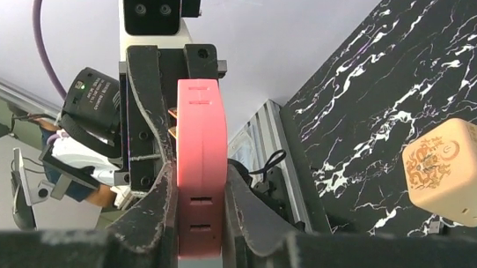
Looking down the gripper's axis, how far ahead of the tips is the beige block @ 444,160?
57 millimetres

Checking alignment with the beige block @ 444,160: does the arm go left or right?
right

